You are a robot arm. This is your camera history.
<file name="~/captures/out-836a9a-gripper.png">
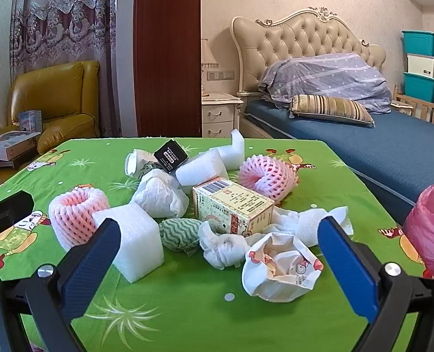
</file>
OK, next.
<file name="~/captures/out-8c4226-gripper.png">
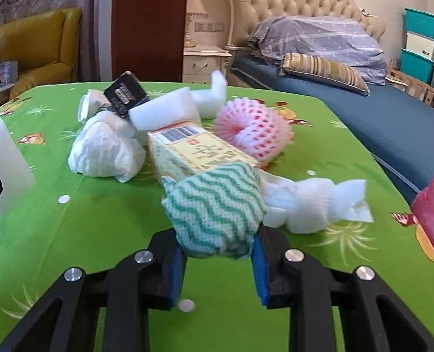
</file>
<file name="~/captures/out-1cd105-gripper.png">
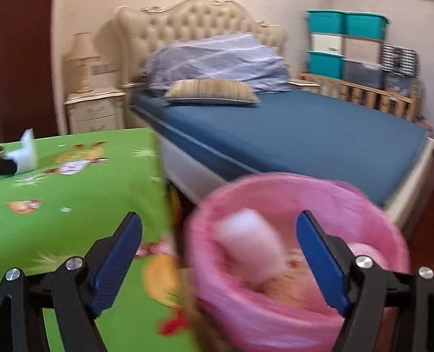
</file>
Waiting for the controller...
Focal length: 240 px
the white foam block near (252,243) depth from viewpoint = 247 mm
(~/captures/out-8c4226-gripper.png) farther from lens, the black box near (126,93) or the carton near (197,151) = the black box
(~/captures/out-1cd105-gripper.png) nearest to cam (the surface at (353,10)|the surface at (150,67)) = the surface at (150,67)
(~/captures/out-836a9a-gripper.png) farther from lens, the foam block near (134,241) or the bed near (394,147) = the bed
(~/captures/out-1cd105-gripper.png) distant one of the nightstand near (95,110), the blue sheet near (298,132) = the nightstand
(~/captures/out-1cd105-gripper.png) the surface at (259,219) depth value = 260 mm
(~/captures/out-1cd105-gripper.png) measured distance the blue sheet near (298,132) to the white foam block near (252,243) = 835 mm
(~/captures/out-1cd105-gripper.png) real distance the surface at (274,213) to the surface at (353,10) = 4238 mm
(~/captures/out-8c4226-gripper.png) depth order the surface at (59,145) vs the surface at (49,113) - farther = the surface at (49,113)
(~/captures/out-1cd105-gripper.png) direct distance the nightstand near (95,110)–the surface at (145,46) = 725 mm
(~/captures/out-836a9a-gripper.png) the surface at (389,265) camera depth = 67 mm
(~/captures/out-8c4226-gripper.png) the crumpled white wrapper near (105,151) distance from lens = 206 mm
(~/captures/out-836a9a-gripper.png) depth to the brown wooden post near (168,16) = 754 mm
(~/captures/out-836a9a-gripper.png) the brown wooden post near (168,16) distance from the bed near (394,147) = 1193 mm
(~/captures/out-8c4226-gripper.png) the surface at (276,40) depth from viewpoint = 1453 mm
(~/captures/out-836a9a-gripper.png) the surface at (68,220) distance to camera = 229 mm
